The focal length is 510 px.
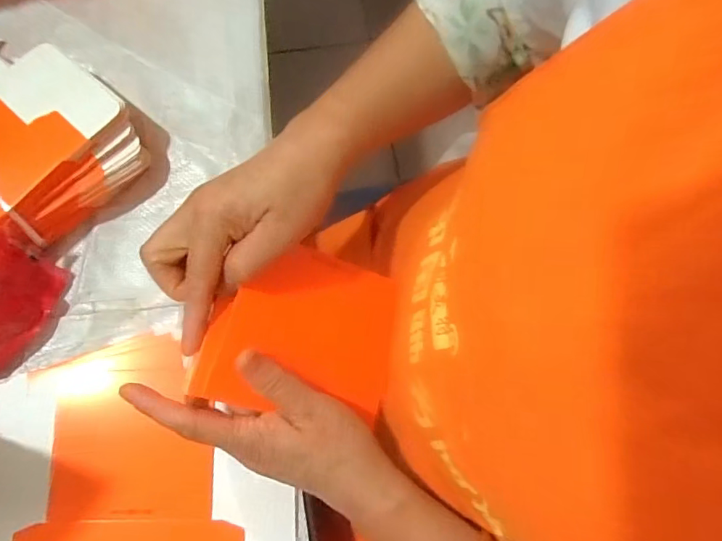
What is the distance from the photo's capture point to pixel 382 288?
1.214 ft

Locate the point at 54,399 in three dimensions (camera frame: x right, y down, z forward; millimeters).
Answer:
(-245, 103, 378)

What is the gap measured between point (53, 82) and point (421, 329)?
1.167 ft

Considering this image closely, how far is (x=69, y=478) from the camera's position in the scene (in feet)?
1.202

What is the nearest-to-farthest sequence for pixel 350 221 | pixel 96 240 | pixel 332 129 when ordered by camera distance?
pixel 332 129
pixel 96 240
pixel 350 221

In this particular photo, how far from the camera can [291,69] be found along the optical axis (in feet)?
3.845

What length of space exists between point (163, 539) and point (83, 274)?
8.72 inches

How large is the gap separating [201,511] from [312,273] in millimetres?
206

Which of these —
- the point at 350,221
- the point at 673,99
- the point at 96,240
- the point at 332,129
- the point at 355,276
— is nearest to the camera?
the point at 673,99

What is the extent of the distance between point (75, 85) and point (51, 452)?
29.4cm

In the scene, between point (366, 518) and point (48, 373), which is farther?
point (48, 373)

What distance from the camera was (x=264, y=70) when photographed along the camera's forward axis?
48.2 centimetres

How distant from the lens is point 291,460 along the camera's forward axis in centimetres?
30.2

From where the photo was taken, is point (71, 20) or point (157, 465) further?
point (71, 20)

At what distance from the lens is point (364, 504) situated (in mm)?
304

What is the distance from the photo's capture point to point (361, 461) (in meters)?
0.302

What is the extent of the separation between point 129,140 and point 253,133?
112 mm

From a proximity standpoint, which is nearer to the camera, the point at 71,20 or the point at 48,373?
the point at 48,373

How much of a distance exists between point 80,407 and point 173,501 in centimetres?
10.4

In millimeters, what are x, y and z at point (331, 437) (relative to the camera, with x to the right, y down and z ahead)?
(-19, 98, 301)

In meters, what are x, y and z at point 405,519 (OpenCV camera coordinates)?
(0.023, 0.144, 0.300)

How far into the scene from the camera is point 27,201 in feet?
1.198

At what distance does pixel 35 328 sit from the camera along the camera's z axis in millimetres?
386
